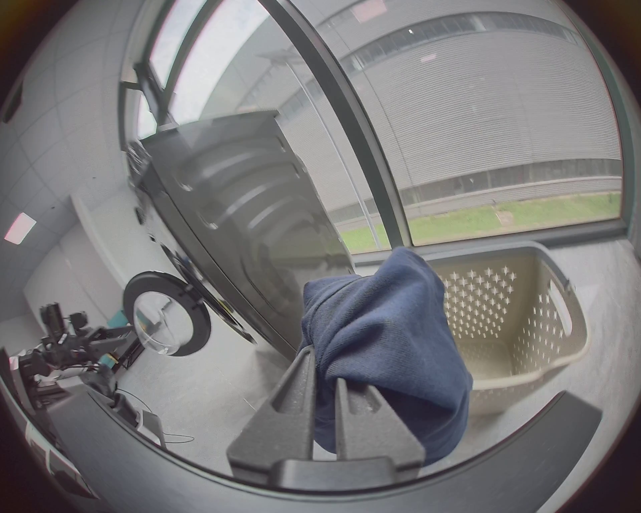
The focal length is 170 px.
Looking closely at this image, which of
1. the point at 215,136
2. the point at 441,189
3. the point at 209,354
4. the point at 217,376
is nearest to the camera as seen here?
the point at 215,136

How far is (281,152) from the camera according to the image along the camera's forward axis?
0.416 m

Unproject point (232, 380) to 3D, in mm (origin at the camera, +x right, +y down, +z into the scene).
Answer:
(-467, 660, 733)

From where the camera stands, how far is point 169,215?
0.729ft

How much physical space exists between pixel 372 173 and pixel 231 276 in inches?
24.17

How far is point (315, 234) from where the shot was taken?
1.611ft

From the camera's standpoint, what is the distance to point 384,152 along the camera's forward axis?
0.647 metres

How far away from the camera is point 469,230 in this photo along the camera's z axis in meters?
0.679

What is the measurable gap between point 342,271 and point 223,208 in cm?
41.0

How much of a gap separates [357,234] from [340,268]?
19.73 inches

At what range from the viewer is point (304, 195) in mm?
472

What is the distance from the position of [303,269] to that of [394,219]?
19.07 inches

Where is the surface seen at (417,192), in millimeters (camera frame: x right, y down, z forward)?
(437, -290, 695)

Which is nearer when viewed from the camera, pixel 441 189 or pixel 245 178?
pixel 245 178

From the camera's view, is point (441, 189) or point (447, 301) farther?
point (441, 189)

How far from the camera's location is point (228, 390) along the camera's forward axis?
26.98 inches

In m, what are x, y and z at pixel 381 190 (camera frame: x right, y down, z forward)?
(0.244, -0.266, 0.655)

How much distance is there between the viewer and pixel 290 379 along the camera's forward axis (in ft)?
0.205

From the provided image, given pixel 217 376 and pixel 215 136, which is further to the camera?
pixel 217 376

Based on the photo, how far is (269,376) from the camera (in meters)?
0.681

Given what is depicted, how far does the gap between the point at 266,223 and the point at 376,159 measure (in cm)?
50.2

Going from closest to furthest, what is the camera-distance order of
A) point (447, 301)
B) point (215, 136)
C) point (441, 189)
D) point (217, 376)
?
point (215, 136) → point (447, 301) → point (441, 189) → point (217, 376)

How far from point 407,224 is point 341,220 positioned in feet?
1.206
